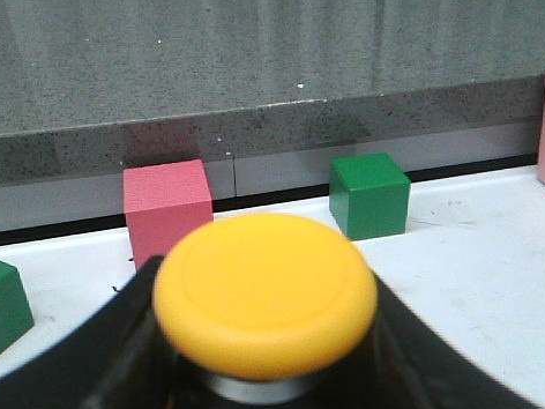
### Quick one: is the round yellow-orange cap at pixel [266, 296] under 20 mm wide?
no

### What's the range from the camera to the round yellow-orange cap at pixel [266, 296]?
Its depth is about 3.6 in.

